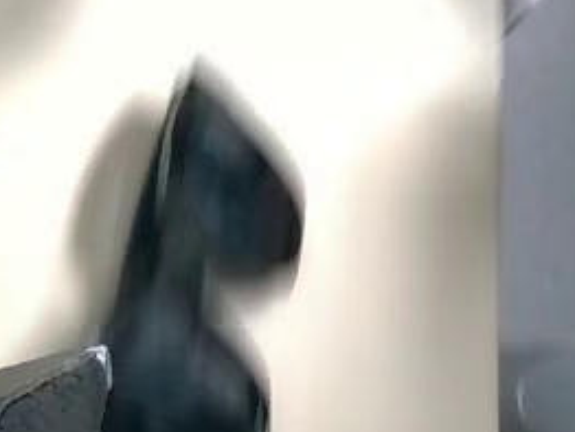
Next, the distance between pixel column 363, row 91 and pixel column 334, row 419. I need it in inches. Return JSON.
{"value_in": 5.6}
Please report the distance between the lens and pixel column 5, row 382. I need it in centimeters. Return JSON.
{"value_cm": 8.5}
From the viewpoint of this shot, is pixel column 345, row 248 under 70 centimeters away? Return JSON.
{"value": true}
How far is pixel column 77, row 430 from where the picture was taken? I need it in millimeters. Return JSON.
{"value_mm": 95}
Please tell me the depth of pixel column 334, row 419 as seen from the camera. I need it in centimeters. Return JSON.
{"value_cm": 25.3}
